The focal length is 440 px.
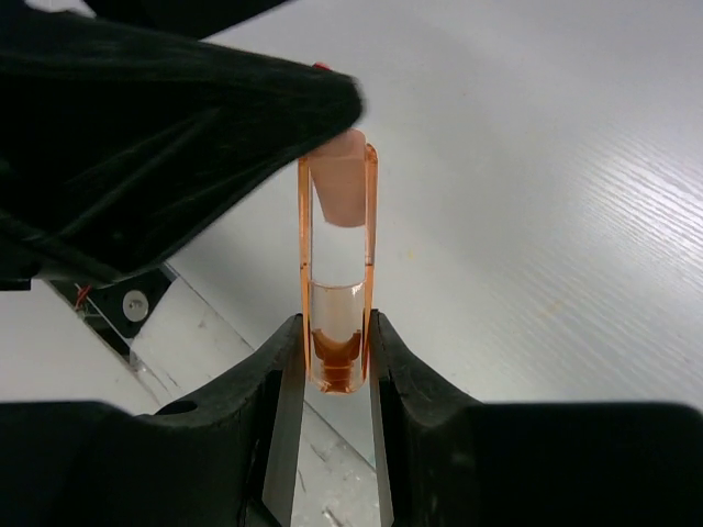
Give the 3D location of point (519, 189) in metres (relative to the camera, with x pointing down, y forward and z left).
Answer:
(-0.053, 0.295, -0.113)

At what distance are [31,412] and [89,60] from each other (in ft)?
0.25

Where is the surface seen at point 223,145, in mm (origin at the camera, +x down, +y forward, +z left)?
(-31, 110, 33)

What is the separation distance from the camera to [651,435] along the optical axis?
3.2 cm

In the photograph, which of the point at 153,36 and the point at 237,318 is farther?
the point at 237,318

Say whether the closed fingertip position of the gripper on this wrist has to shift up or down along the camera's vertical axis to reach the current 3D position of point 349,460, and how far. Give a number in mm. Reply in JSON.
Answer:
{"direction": "down", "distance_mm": 129}

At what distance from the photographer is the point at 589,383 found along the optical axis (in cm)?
27.8

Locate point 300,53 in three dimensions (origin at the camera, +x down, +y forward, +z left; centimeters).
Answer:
(-17.4, 35.2, 4.4)

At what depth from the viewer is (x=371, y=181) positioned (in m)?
0.14

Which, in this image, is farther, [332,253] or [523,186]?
[523,186]

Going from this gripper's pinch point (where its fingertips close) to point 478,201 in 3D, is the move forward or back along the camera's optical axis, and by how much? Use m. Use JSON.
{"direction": "forward", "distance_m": 0.155}

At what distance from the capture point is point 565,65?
0.942 feet

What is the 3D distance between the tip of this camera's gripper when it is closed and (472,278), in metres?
0.18

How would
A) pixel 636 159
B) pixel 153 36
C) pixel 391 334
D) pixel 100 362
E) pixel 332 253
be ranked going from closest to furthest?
pixel 153 36, pixel 391 334, pixel 332 253, pixel 636 159, pixel 100 362

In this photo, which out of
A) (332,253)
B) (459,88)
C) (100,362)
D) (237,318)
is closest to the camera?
(332,253)

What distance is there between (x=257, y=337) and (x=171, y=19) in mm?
252

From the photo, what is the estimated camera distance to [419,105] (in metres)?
0.32

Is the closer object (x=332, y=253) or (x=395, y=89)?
(x=332, y=253)

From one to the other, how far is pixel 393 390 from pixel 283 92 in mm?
72

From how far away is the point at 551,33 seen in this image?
0.953 ft

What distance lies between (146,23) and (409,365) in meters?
0.15

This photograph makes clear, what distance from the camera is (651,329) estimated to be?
0.27m

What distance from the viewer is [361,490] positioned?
0.33 meters

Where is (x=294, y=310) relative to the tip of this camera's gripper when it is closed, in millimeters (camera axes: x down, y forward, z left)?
(16, 199, 42)

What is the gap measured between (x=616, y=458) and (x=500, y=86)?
1.033 feet

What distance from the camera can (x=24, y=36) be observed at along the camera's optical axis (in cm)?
8.0
